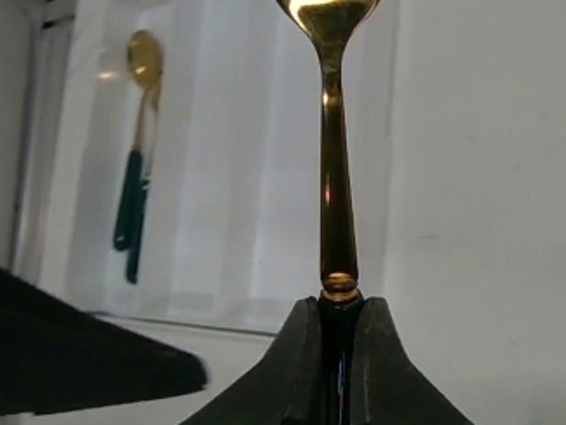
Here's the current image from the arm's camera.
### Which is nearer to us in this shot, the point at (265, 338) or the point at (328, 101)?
point at (328, 101)

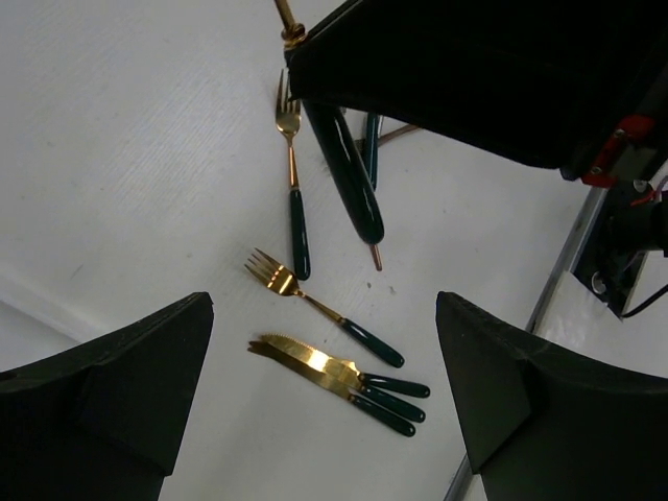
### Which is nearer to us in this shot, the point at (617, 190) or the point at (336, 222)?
point at (336, 222)

